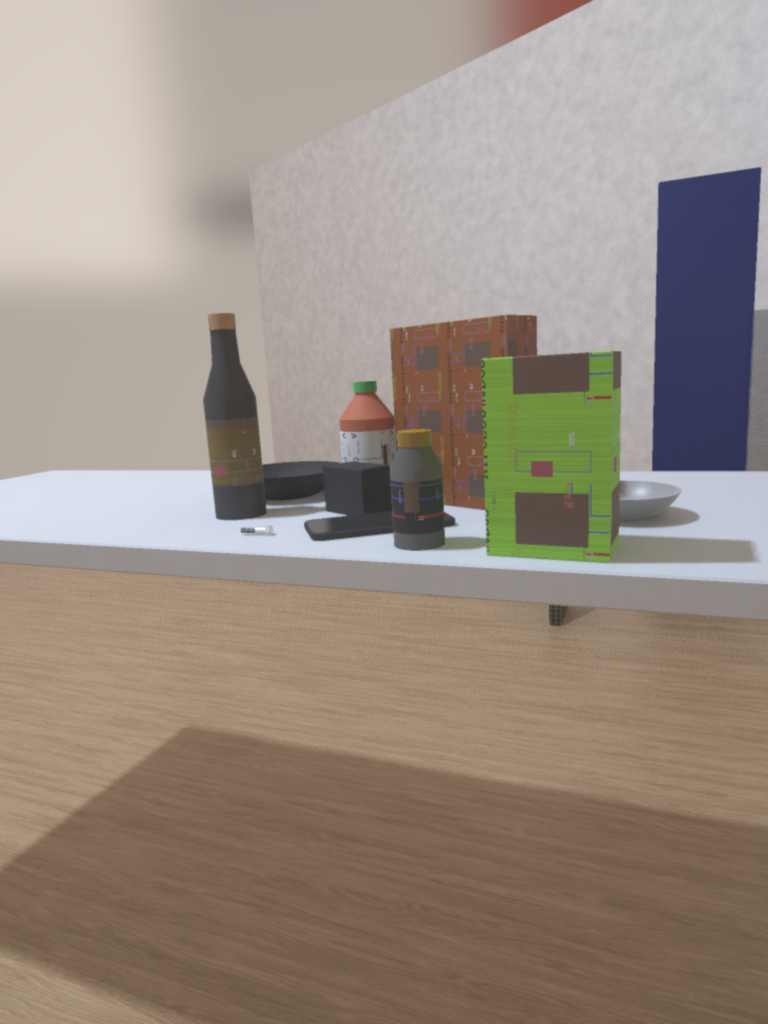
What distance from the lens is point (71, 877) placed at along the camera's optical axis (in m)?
1.226

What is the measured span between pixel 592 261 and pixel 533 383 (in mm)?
3214

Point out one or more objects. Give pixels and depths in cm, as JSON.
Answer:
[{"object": "bowl", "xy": [293, 484], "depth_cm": 85.4}, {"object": "bottle", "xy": [232, 428], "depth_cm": 76.0}]

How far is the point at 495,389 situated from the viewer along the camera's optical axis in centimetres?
54.2

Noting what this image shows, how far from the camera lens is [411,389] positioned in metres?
0.801

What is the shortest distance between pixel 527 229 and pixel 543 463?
11.430ft

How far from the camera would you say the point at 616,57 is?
10.241 feet

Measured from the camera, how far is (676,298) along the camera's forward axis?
7.328 ft

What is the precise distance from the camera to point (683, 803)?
4.372 feet

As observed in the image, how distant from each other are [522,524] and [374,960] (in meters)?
0.817

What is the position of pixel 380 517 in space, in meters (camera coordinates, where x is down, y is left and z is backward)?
(0.006, 0.004, -0.711)

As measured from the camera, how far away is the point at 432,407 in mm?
783

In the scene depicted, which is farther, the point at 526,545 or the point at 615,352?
the point at 526,545

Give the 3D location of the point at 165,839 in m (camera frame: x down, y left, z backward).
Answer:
(0.634, 0.423, -1.315)

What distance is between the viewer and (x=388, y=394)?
467.3 cm

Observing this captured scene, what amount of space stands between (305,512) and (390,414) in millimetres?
162

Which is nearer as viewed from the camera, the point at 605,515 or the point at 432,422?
the point at 605,515

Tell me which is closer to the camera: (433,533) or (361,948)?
(433,533)
